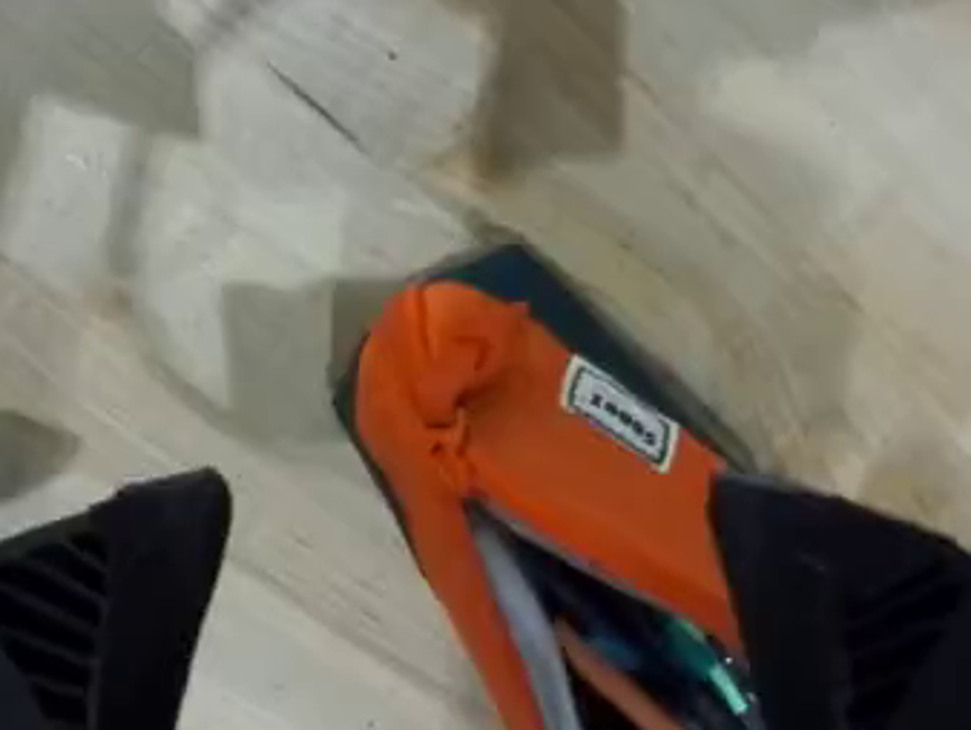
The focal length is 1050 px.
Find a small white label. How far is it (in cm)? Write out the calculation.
Position in the image: (596, 398)
Opposite edges: (563, 377), (674, 449)
Size in pixels = √((674 - 563)² + (449 - 377)²) = 132 px
Actual size ≈ 3.5 cm
Distance from the camera = focal length × actual size / size in pixels = 1050 × 3.5 / 132 = 27.8 cm
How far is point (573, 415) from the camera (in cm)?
26.9
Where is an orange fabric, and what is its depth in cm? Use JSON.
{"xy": [466, 429], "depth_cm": 24.8}
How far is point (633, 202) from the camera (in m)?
0.31
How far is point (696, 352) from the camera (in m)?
0.33
